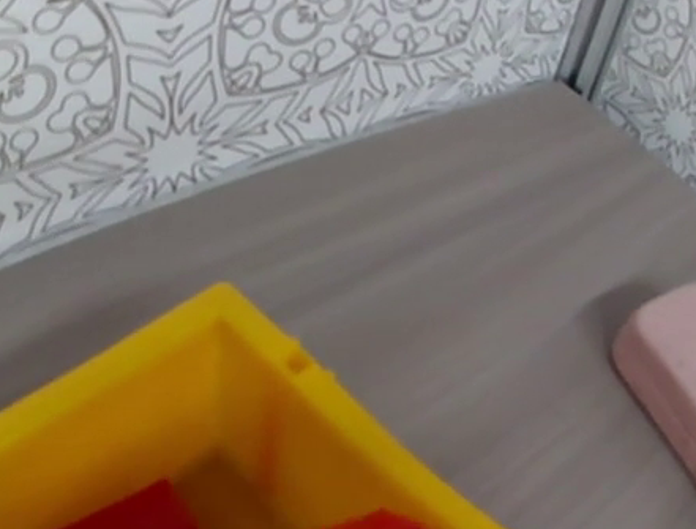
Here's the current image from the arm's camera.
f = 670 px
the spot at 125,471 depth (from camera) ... 18.3 cm
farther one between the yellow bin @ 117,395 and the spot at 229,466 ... the spot at 229,466
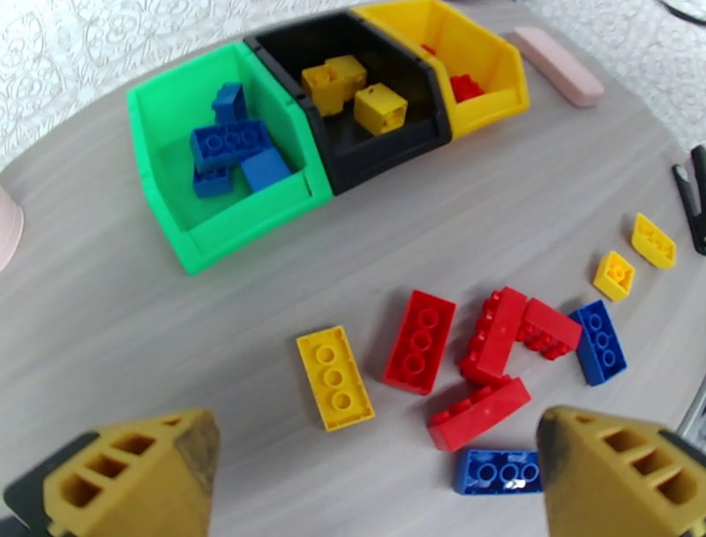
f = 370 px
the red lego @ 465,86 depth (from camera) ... 35.6 cm
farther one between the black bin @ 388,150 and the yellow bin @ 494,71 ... the yellow bin
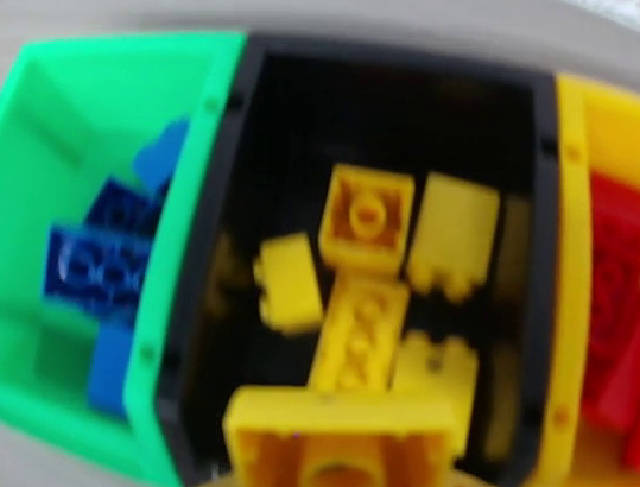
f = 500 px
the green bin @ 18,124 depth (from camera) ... 19.3 cm
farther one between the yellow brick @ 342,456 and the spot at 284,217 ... the spot at 284,217
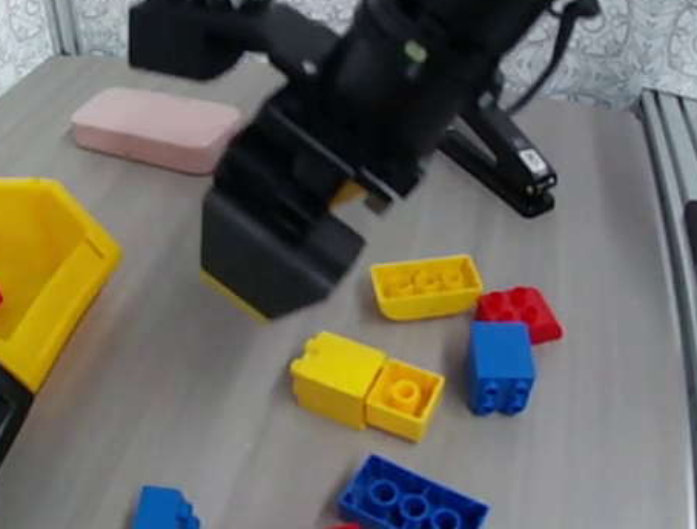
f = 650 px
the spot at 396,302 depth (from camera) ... 37.9 cm
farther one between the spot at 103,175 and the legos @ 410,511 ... the spot at 103,175
